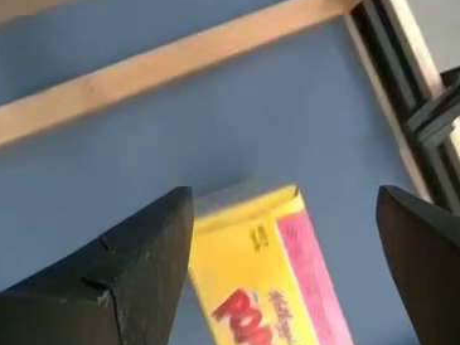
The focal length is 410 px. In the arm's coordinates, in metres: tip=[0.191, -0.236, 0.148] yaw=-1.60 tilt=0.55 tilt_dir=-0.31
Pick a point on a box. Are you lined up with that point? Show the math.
Box: at (256, 265)
Where the gripper would land: (228, 208)
Gap right in the image ≈ -0.003 m
Gap up in the image ≈ -0.019 m
Image right, in the arm's axes = (cos(yaw), sin(yaw)) = (cos(-1.60), sin(-1.60)) = (-0.029, -1.000)
Image up, in the arm's axes = (-sin(yaw), cos(yaw)) = (1.000, -0.029)
Move = gap right * image right + gap up * image up = -0.003 * (-0.029, -1.000) + (-0.019) * (1.000, -0.029) = (-0.019, 0.004) m
New position = tip + move = (0.191, -0.236) + (-0.019, 0.004) = (0.172, -0.232) m
Length of the move = sqrt((-0.019)^2 + 0.004^2) = 0.019 m
Lined up (within 0.02 m)? 0.019 < 0.02, so yes
